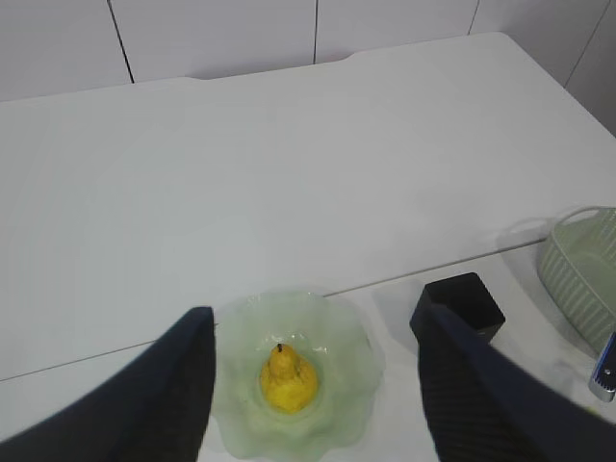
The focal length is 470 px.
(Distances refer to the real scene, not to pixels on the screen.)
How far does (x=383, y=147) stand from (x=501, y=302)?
1.190 ft

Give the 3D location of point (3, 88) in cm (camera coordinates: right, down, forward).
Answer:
(-60.0, -24.9, 93.8)

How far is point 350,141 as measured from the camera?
0.924 meters

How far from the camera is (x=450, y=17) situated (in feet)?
3.700

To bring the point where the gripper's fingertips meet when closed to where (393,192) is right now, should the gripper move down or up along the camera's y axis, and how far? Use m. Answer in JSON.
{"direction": "up", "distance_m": 0.071}

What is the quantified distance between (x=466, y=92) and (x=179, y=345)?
1053 millimetres

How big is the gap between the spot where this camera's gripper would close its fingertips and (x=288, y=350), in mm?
457

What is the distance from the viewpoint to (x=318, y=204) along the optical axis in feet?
2.683

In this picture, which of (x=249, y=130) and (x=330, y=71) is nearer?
(x=249, y=130)

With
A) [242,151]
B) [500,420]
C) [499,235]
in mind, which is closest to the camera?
[500,420]

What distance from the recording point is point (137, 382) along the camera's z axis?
0.082 metres

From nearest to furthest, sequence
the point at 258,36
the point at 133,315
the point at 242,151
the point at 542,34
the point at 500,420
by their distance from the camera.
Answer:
the point at 500,420, the point at 133,315, the point at 242,151, the point at 258,36, the point at 542,34

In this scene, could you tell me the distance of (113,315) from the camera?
673 millimetres

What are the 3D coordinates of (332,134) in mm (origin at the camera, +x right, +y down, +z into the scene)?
(48, -160, 937)

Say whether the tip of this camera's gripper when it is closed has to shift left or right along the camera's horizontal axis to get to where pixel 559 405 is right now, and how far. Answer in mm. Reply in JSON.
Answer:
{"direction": "right", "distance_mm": 38}

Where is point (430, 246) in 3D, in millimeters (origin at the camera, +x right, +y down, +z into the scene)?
(198, 52, 768)

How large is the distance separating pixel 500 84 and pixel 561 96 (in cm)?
12.8

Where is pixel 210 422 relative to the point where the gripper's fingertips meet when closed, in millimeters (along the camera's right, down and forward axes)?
(-123, 223, 465)

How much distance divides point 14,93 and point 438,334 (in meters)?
1.083

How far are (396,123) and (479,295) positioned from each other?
46.7 centimetres

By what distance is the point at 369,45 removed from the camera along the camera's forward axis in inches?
44.10

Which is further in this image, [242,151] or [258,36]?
[258,36]

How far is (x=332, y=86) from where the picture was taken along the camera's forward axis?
1.038 meters

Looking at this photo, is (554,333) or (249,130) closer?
(554,333)

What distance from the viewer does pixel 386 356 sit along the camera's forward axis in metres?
0.646

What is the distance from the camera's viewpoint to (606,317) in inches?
23.92

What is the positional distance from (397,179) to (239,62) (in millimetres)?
457
